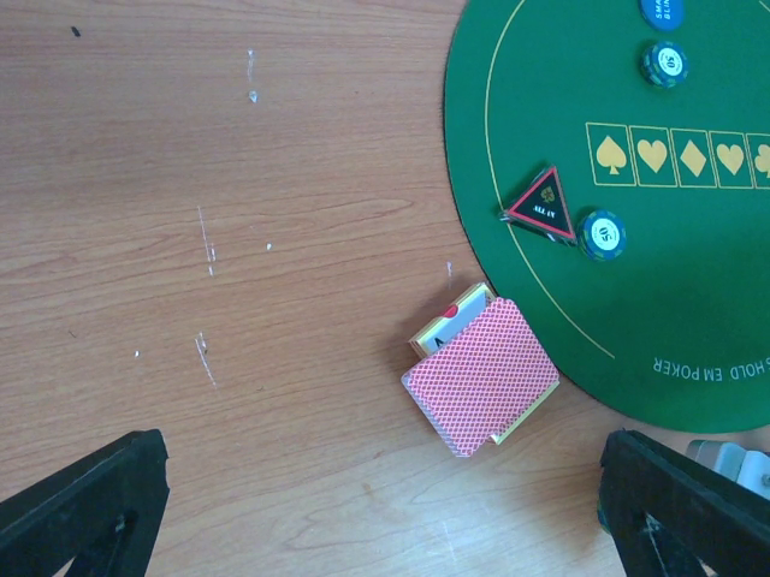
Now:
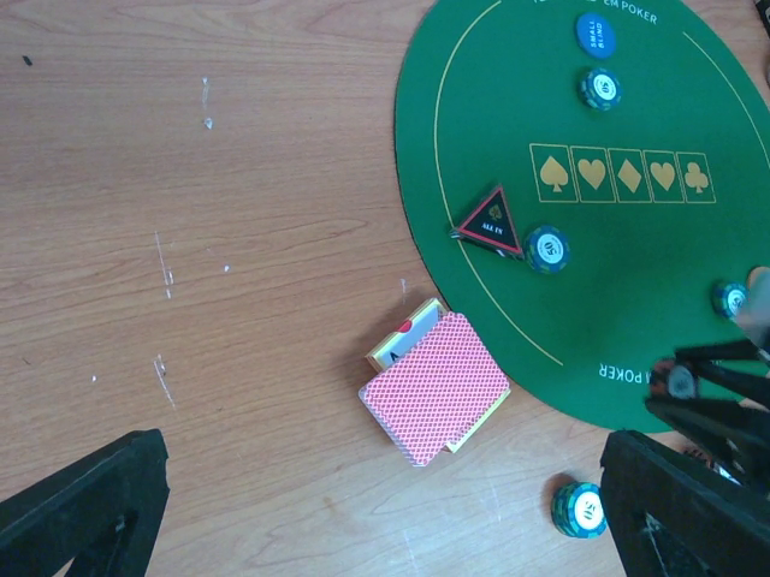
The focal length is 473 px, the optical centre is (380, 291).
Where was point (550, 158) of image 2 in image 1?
[607, 138]
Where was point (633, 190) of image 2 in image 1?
[697, 174]
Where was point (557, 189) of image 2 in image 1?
[614, 171]
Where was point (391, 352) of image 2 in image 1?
[436, 338]
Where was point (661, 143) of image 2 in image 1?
[729, 123]
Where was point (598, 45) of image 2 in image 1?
[664, 15]
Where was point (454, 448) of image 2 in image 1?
[498, 440]
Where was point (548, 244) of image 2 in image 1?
[603, 230]
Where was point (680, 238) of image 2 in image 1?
[747, 227]
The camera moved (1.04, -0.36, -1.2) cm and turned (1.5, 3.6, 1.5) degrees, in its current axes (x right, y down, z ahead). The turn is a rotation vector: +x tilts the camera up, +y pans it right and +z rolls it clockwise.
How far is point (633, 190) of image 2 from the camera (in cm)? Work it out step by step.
Match in image 1: (697, 174)
Lens distortion: small
With the camera's turn undone = (697, 174) rotated by (-1.5, -3.6, -1.5) degrees = (651, 184)
Parallax in x = 651 - 633 = 18 px
Pixels from centre = 651 - 380 = 271 px
Depth = (focal length * move right - pixels from centre * move ahead) / parallax = (473 * 1.04 - 271 * (-1.2)) / 18 = (491.92 - (-325.2)) / 18 = 817.12 / 18 = 45.4 cm
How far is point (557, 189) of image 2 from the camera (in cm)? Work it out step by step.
Match in image 1: (614, 171)
Lens distortion: small
With the camera's turn undone = (614, 171) rotated by (-1.5, -3.6, -1.5) degrees = (574, 182)
Parallax in x = 574 - 557 = 17 px
Pixels from centre = 574 - 380 = 194 px
Depth = (focal length * move right - pixels from centre * move ahead) / parallax = (473 * 1.04 - 194 * (-1.2)) / 17 = (491.92 - (-232.8)) / 17 = 724.72 / 17 = 42.6 cm
